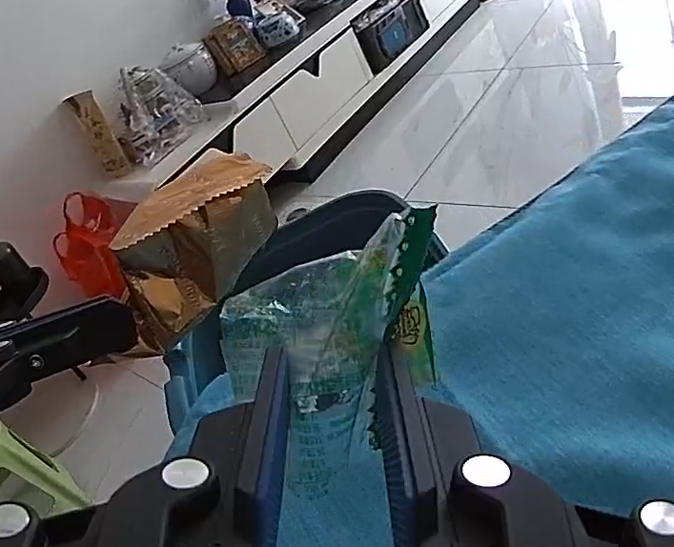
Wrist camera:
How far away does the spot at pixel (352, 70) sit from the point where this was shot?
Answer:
approx. 2.03 meters
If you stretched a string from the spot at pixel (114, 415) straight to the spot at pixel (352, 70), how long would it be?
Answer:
approx. 1.41 meters
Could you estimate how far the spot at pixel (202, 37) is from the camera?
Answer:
approx. 1.94 meters
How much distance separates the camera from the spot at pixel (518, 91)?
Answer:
approx. 1.90 meters
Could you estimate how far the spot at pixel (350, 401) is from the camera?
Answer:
approx. 0.12 meters
